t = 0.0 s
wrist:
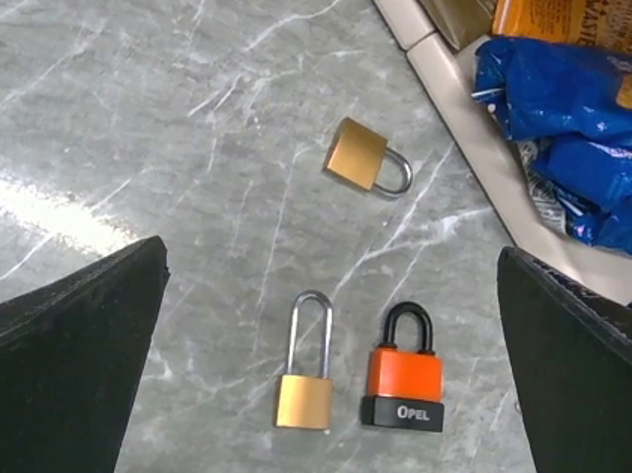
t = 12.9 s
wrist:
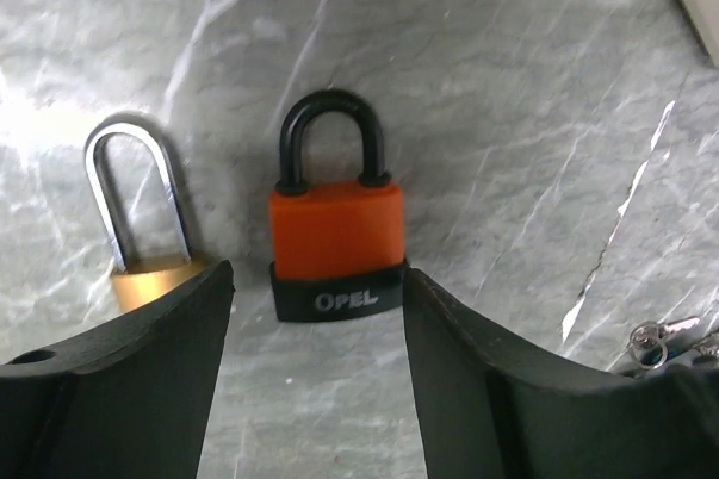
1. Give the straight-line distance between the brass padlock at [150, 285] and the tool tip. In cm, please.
5.3
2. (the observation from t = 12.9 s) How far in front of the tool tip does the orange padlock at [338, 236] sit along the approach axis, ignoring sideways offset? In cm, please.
0.7
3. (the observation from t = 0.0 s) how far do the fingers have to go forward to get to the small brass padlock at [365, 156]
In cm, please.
16.2
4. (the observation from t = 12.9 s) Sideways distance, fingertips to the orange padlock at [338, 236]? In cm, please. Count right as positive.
0.6
